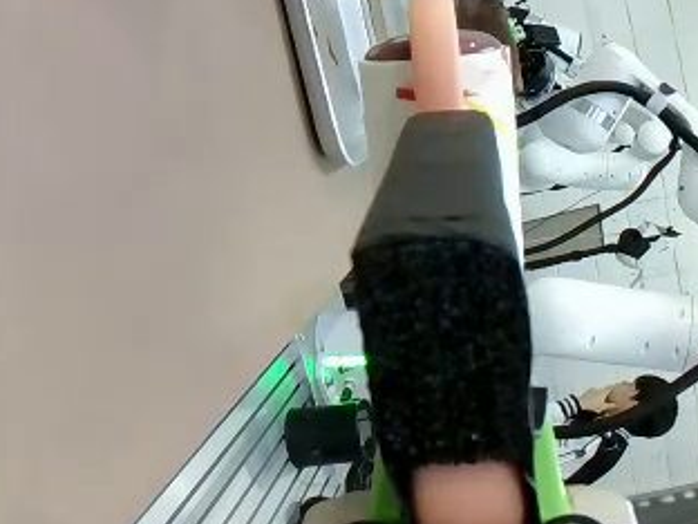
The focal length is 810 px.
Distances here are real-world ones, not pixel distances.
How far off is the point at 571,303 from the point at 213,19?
61.6cm

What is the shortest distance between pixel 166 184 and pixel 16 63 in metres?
0.16

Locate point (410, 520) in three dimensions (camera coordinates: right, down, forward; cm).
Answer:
(0.8, 3.4, 10.2)

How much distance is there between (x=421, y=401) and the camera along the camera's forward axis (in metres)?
0.10

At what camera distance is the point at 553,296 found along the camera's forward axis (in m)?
1.05

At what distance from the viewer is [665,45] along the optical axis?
357.3 centimetres

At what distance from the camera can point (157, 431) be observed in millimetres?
475

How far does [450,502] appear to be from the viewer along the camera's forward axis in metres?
0.10

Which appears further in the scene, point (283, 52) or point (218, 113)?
point (283, 52)

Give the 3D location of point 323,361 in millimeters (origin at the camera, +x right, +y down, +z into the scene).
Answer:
(-37, 140, 1136)

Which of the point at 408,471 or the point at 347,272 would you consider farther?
the point at 347,272

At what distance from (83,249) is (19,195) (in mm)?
58

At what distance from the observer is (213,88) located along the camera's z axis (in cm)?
63.8

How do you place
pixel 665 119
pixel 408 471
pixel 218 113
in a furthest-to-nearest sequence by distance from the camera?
pixel 665 119 > pixel 218 113 > pixel 408 471

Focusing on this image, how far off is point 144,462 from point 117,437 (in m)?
0.03

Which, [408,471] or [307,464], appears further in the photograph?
[307,464]

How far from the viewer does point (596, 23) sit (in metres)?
3.63

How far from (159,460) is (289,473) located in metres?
0.55

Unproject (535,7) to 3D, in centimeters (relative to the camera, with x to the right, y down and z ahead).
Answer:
(88.6, -120.3, 366.8)

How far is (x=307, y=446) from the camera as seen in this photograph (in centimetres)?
102.5

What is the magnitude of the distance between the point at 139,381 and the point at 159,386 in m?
0.02

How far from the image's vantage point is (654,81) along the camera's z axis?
1.16 meters

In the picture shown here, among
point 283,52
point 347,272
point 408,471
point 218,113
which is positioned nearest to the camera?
point 408,471
